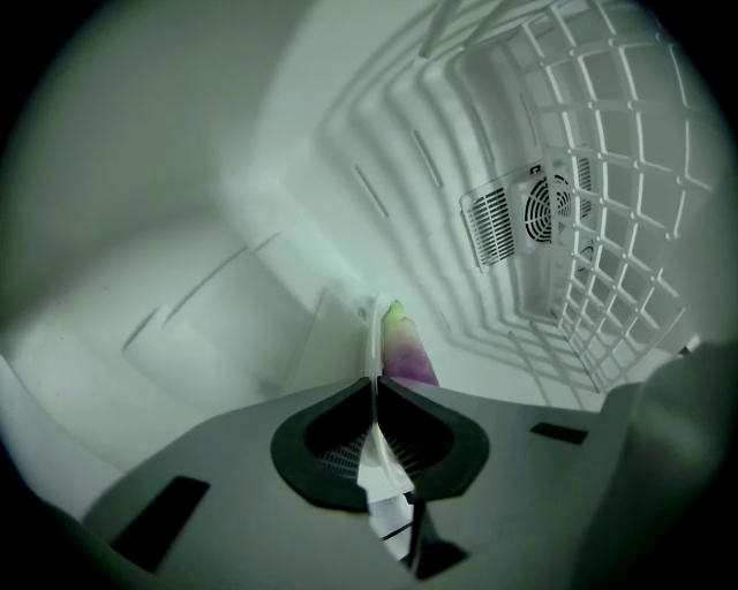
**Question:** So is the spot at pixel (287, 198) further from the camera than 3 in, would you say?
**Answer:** Yes.

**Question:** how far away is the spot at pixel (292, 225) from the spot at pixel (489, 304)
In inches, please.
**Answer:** 11.0

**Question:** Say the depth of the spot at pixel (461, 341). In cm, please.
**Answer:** 28.0

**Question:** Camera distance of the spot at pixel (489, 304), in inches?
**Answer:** 9.2

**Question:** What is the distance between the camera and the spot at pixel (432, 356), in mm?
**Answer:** 298

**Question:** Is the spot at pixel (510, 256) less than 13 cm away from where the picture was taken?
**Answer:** No.

